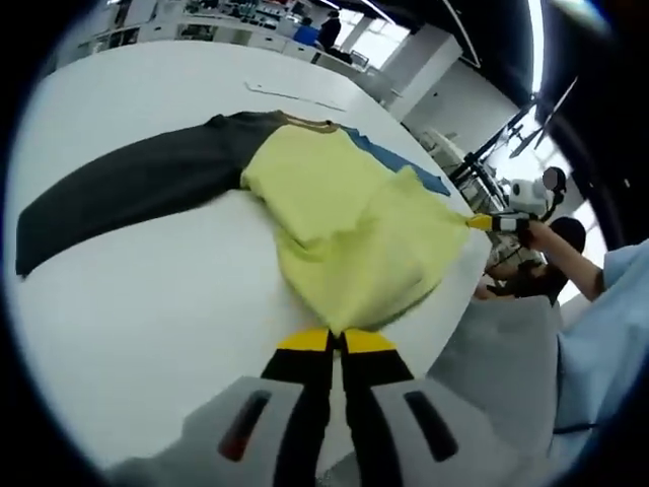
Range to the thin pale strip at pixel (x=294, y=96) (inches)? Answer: Looks like 16.8 in.
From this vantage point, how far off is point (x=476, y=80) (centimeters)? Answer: Close to 303.4 cm.
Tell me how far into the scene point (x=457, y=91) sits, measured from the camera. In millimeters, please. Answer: I'd say 3439 mm.
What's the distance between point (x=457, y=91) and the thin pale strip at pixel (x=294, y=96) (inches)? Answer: Best guess: 203.8 in.
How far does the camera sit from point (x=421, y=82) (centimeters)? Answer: Somewhere near 324.1 cm.
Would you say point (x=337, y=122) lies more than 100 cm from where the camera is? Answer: no
